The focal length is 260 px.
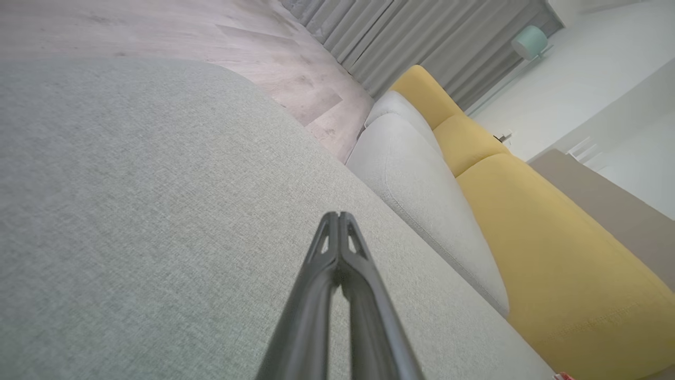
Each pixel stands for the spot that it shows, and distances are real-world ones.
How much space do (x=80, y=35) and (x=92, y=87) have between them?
0.802 meters

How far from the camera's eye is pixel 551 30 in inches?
108.79

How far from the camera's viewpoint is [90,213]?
0.427 feet

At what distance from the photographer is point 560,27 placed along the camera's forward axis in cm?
272.7

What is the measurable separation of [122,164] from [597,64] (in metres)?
2.809

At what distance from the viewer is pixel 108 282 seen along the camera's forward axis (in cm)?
11.9

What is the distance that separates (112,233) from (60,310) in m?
0.041

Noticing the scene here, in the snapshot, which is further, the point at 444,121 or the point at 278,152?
the point at 444,121

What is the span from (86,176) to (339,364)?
7.60 inches

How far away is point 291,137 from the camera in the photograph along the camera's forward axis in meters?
0.343

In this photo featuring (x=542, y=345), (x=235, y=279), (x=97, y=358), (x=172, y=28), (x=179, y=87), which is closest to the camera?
(x=97, y=358)

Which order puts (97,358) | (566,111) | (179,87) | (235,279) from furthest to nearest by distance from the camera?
(566,111), (179,87), (235,279), (97,358)

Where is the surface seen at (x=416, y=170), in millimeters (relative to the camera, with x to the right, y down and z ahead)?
(248, -98, 808)

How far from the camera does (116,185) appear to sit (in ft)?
0.484

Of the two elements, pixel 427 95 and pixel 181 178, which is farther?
pixel 427 95

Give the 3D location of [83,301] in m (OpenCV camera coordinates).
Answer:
(-0.112, 0.044, 0.109)

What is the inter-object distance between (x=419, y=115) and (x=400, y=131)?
1315 millimetres

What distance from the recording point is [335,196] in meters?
0.311

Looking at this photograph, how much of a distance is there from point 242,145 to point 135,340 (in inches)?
7.21

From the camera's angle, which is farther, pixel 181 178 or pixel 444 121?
pixel 444 121

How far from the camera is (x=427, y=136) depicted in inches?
69.36

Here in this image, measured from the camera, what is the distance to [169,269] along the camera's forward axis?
5.48 inches

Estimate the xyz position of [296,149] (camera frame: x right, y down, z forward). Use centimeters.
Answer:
(-5.1, -6.6, 32.8)
